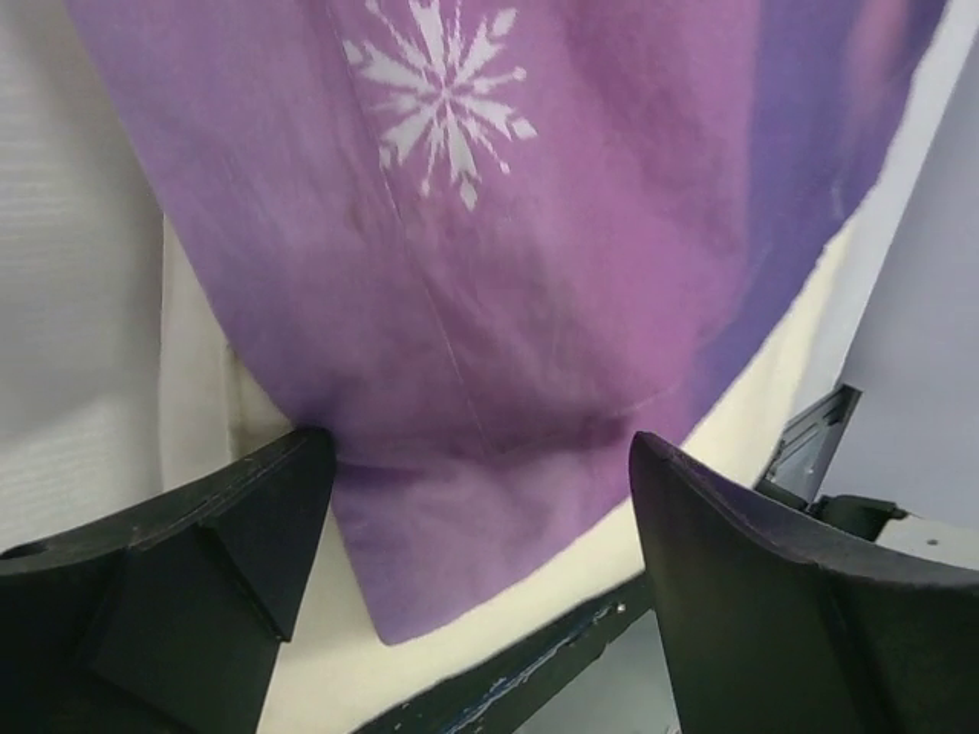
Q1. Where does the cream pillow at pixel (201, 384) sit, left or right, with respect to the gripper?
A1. left

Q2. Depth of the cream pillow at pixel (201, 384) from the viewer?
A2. 13.5 cm

